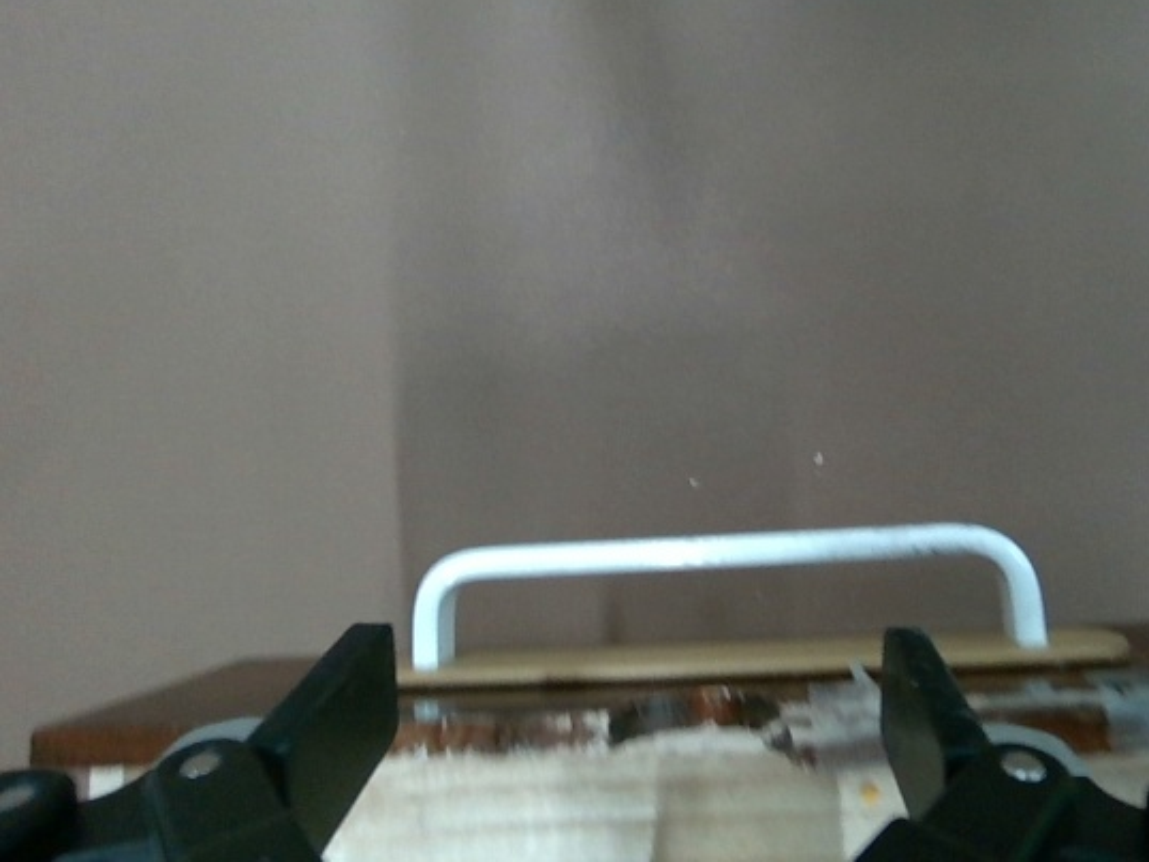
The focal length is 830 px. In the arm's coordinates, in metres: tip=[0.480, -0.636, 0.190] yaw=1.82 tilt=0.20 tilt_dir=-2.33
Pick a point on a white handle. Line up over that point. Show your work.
White handle: at (1009, 562)
Going straight down, the gripper lands at: (717, 535)
Offset right in the image ≈ 0.093 m
Offset up in the image ≈ 0.008 m (measured parallel to the ground, though from here the point appears below the landing spot)
Image right, in the arm's axes = (cos(yaw), sin(yaw)) = (cos(1.82), sin(1.82)) = (-0.247, 0.969)
Image up, in the arm's axes = (-sin(yaw), cos(yaw)) = (-0.969, -0.247)
Move = offset right × image right + offset up × image up = 0.093 × (-0.247, 0.969) + 0.008 × (-0.969, -0.247) = (-0.031, 0.088) m
New position = tip + move = (0.480, -0.636) + (-0.031, 0.088) = (0.449, -0.548) m
Distance to move = √((-0.031)² + 0.088²) = 0.093 m
Lined up before the move (within 0.02 m)? 0.093 ≥ 0.02, so no
